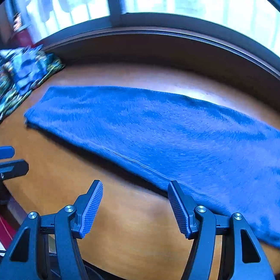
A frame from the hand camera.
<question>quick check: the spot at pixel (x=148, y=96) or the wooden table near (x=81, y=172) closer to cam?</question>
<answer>The wooden table near (x=81, y=172).</answer>
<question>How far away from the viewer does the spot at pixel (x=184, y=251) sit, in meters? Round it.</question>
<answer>Around 0.09 m.</answer>
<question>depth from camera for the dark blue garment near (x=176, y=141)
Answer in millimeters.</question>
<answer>The camera is 160 mm from the dark blue garment near (x=176, y=141).</answer>
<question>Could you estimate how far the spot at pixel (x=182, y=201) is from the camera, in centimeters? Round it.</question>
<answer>It's roughly 8 cm from the lens.</answer>
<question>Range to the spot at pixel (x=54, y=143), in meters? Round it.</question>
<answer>Close to 0.18 m.</answer>
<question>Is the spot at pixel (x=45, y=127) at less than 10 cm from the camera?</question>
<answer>no</answer>
